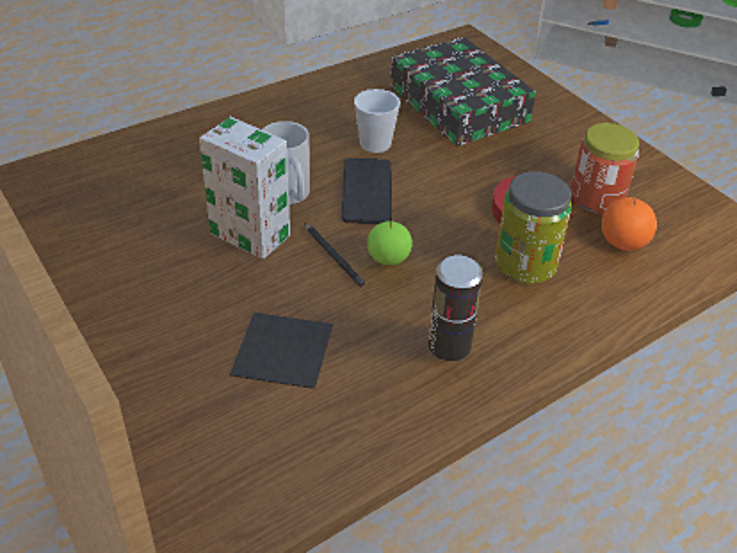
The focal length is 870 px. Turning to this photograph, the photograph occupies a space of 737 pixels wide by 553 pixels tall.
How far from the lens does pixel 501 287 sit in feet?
3.785

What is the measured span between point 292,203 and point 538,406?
1.529ft

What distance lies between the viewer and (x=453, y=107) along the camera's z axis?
1351 mm

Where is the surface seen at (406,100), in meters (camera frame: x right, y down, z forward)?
(0.066, -0.303, 1.468)

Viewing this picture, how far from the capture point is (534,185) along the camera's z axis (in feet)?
3.606

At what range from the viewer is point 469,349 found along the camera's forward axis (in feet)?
3.462

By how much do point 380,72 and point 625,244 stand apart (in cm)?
58.7

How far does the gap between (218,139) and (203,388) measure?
1.020ft

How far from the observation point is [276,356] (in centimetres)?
105.6

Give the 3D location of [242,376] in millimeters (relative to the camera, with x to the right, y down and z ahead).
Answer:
(-146, 115, 1034)

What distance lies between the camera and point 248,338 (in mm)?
1075

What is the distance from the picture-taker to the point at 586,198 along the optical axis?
1.251m

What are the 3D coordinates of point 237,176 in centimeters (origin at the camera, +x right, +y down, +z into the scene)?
(-16.6, -12.7, 110.2)

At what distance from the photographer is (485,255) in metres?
1.198

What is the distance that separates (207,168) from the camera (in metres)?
1.127

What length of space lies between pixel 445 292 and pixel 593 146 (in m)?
0.375
